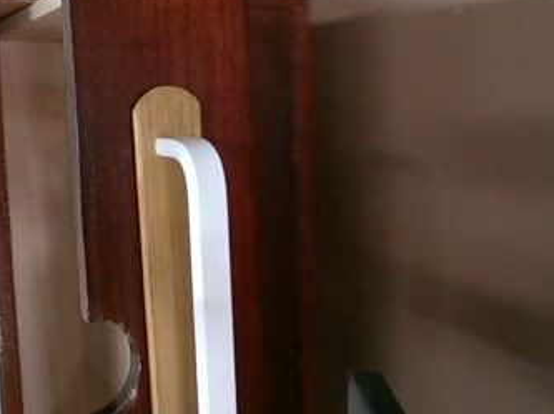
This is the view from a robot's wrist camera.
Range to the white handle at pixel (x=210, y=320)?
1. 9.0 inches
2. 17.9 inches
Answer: 1
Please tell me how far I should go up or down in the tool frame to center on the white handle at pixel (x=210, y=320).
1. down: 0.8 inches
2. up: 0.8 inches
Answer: 1
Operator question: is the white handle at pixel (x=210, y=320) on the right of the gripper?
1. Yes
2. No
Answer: 1
